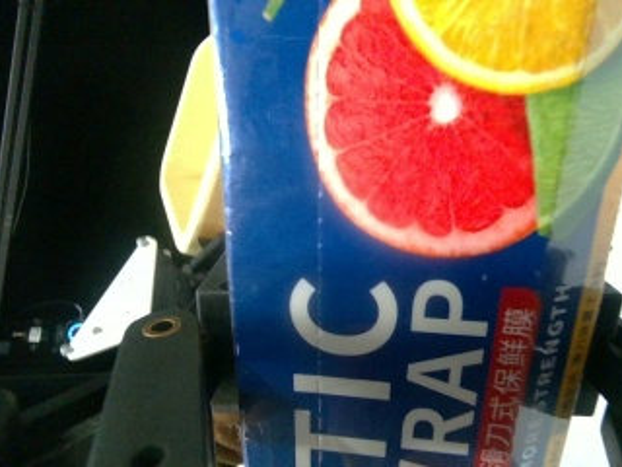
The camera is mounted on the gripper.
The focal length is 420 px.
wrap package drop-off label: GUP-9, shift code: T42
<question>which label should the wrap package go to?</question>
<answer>GUP-9</answer>
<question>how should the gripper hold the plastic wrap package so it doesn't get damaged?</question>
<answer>grip it gently but firmly on its sides so the cardboard doesn't get crushed.</answer>
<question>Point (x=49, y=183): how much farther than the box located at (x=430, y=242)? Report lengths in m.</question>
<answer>1.010m</answer>
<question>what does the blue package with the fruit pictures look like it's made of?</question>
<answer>thin glossy cardboard</answer>
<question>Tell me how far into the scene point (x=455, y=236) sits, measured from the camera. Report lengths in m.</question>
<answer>0.061m</answer>
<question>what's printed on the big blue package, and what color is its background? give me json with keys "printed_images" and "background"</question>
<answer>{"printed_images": ["red citrus slice", "orange citrus slice"], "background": "blue"}</answer>
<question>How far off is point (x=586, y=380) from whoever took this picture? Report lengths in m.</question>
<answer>0.073m</answer>
